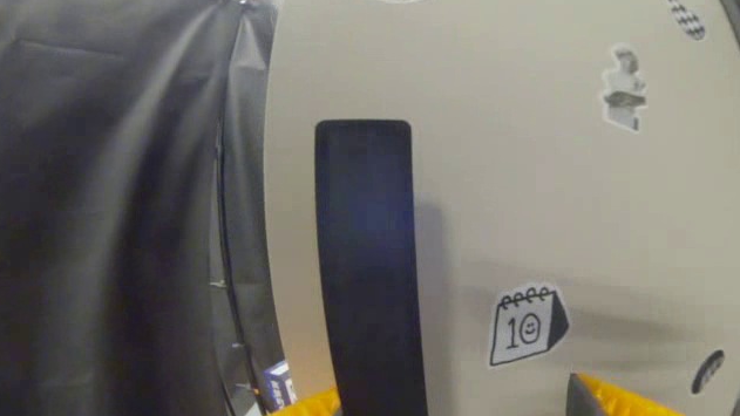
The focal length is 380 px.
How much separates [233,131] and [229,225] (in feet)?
0.922

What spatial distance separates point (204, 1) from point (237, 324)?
1.060m

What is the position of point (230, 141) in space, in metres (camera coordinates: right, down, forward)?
(-0.386, -0.207, 0.987)

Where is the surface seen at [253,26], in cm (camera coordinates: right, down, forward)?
(-38.5, -61.5, 100.2)

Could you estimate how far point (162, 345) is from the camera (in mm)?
830

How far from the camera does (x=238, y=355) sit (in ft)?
3.215

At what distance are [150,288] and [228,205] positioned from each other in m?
0.322

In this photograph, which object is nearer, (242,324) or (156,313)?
(156,313)

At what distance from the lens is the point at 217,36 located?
0.966 metres

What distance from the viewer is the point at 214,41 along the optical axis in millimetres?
961

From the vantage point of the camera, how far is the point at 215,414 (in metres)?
0.900

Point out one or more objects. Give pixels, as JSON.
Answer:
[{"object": "calendar-type sticker", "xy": [527, 325]}]

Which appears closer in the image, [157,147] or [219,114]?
[157,147]

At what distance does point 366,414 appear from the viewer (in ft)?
0.369

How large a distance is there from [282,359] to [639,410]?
97.8cm

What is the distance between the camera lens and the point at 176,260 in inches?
35.11

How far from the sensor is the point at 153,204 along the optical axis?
33.32 inches

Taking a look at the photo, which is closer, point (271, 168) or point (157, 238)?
point (271, 168)
